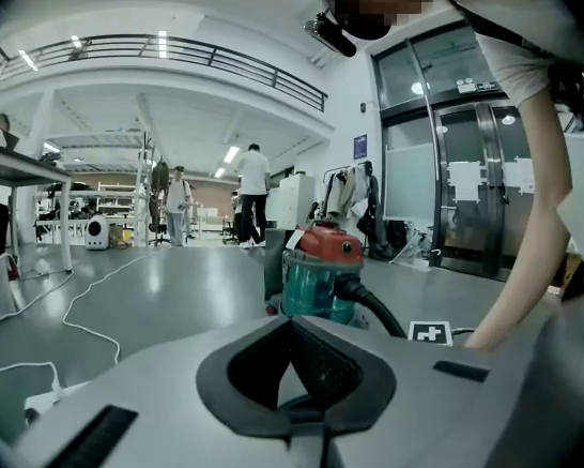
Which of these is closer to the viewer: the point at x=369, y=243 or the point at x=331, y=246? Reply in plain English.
Measured from the camera, the closer of the point at x=369, y=243 and the point at x=331, y=246 is the point at x=331, y=246.
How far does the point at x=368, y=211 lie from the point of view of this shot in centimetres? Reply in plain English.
From where the picture was taken, the point at x=368, y=211 is about 236.5 centimetres away.
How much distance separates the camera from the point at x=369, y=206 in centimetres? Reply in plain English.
The point at x=369, y=206 has a depth from the camera of 236.1 centimetres.
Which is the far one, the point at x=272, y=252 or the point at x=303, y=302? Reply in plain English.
Between the point at x=272, y=252 and the point at x=303, y=302, the more distant from the lens is the point at x=272, y=252.
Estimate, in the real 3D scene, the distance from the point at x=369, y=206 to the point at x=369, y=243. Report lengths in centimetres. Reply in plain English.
The distance from the point at x=369, y=206 to the point at x=369, y=243 is 58.0 centimetres.
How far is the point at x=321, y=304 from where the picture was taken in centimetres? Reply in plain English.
The point at x=321, y=304 has a depth from the camera of 53.7 centimetres.
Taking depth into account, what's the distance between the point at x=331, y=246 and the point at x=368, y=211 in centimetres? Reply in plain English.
The vector from the point at x=331, y=246 to the point at x=368, y=211 has a length of 213.7 centimetres.
